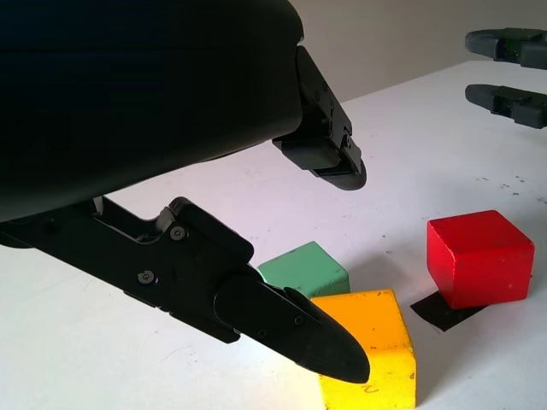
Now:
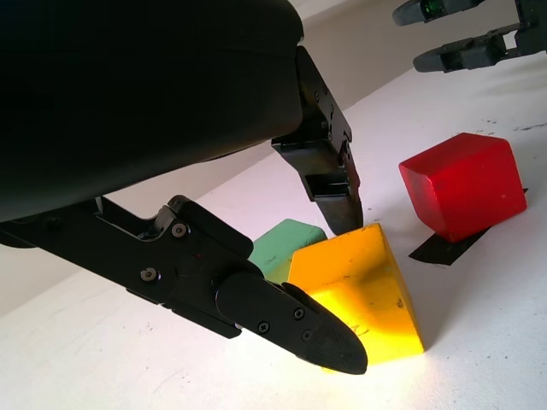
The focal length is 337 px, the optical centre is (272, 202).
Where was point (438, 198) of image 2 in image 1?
[455, 275]
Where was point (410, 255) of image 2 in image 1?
[412, 306]
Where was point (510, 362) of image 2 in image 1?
out of view
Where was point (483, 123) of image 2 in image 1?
[511, 177]
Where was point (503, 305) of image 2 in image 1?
[480, 387]
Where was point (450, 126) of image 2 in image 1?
[479, 168]
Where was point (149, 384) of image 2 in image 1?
[159, 351]
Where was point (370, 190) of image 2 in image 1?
[388, 216]
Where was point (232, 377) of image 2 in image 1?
[235, 371]
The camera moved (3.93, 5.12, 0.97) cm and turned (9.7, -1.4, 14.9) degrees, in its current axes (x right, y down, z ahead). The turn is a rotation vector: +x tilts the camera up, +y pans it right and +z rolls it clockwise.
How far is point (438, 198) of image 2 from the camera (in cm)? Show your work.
Same point in image 1: (455, 275)
Lens distortion: small
Corrected for the turn = (455, 275) rotated by (-9.7, 1.4, -14.9) degrees = (494, 284)
Shift in y = 284 - 198 = 86 px
Pixels from centre = 284 - 202 = 82 px
Depth = (focal length × move down - pixels from centre × move ahead) / shift = (337 × 5.12 - 82 × 0.97) / 86 = (1725.44 - 79.54) / 86 = 1645.9 / 86 = 19.1 cm
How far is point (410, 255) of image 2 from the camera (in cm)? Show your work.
Same point in image 1: (412, 306)
Lens distortion: small
Corrected for the turn = (412, 306) rotated by (-9.7, 1.4, -14.9) degrees = (462, 329)
Shift in y = 329 - 255 = 74 px
Pixels from centre = 329 - 202 = 127 px
Depth = (focal length × move down - pixels from centre × move ahead) / shift = (337 × 5.12 - 127 × 0.97) / 74 = (1725.44 - 123.19) / 74 = 1602.25 / 74 = 21.7 cm
